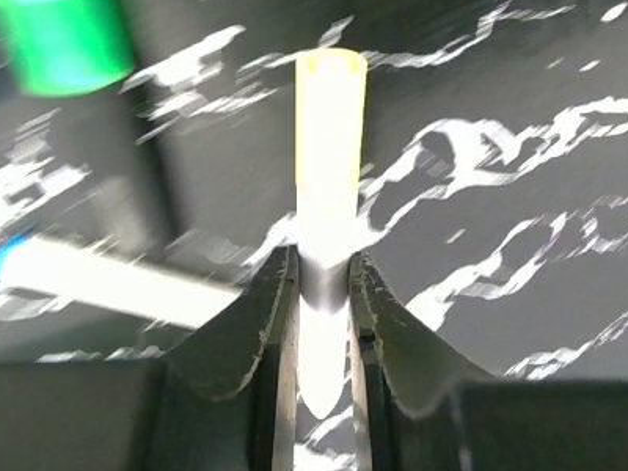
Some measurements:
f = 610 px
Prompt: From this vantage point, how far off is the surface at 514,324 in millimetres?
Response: 229 millimetres

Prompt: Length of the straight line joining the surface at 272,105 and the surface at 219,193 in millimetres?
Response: 42 millimetres

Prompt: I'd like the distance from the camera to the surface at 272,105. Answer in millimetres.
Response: 182 millimetres

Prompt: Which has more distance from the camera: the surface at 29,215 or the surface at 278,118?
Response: The surface at 29,215

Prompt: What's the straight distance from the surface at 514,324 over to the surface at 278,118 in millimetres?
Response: 118 millimetres

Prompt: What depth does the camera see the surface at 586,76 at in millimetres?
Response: 158 millimetres

